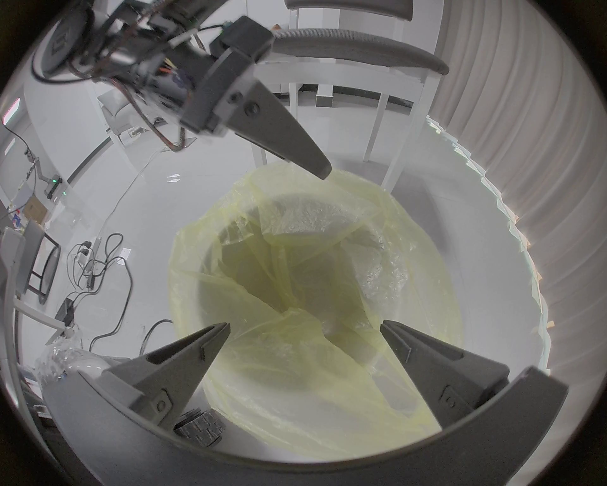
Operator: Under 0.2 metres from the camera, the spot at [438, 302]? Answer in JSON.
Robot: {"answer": false}
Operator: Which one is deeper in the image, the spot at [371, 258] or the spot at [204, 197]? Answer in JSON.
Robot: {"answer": "spot at [204, 197]"}
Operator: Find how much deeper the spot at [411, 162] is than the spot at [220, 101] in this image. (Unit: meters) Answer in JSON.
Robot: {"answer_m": 0.645}
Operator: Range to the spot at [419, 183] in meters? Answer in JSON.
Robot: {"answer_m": 0.617}
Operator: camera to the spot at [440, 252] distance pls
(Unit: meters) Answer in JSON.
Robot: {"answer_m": 0.440}
